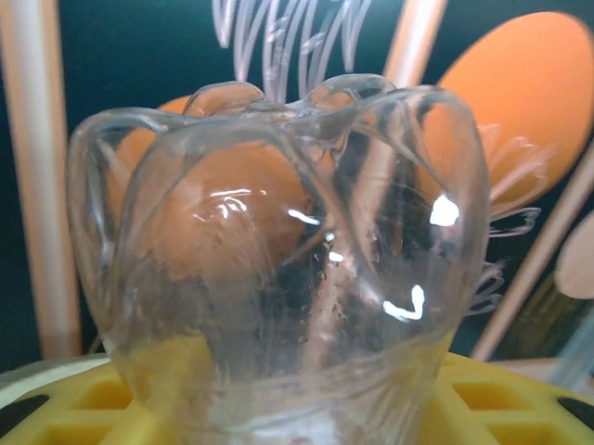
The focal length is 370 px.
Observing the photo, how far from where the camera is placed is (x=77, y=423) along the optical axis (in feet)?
0.190

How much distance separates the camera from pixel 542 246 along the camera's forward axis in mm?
593

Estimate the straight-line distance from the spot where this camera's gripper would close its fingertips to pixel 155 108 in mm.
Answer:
328

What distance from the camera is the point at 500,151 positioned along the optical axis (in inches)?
18.89

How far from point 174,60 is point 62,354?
1.272ft

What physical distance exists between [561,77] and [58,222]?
1.992 feet

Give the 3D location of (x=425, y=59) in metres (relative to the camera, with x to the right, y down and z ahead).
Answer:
(0.142, -0.179, 0.396)

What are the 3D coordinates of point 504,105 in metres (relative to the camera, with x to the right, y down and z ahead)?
(0.257, -0.147, 0.447)

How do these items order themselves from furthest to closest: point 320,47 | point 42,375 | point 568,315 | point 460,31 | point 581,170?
point 568,315 > point 581,170 > point 460,31 > point 320,47 > point 42,375

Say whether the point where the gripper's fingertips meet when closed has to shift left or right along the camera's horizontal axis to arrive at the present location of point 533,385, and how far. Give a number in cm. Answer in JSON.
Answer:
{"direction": "right", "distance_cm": 4.4}

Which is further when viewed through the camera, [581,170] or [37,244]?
[581,170]

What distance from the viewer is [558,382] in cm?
79.6

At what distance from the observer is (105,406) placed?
0.234 ft

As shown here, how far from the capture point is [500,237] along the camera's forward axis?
0.559m

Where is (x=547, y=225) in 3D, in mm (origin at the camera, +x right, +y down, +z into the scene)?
(397, 2, 573)

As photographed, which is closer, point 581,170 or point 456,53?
point 456,53

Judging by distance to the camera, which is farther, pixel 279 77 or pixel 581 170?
pixel 581 170

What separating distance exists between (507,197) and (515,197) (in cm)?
1.4

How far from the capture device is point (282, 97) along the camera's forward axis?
14.91 inches

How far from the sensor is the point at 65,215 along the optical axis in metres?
0.380

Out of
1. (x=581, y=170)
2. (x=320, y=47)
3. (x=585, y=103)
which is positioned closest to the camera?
(x=320, y=47)

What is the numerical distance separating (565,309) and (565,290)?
54 mm

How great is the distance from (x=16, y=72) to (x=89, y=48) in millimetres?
65

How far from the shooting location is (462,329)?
2.123ft

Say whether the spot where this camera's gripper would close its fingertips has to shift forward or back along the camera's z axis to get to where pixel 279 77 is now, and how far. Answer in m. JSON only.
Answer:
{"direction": "forward", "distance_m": 0.275}

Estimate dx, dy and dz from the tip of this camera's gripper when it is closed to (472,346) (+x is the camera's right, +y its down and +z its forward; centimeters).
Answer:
(33.1, 19.3, 58.7)

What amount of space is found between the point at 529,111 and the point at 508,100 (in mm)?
40
